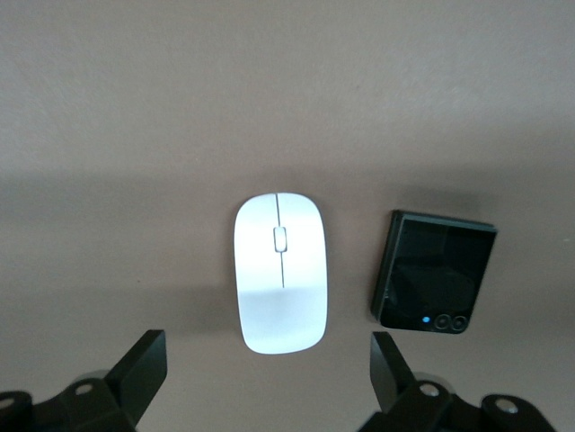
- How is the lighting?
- The lighting is dim and uneven, with soft shadows on the surface.
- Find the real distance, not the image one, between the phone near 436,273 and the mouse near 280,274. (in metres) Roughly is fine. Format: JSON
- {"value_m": 0.11}
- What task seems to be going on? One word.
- Grasping
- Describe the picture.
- A white computer mouse and a dark folded phone lie on a plain greyish-brown surface, with two black gripper fingers at the bottom edge.
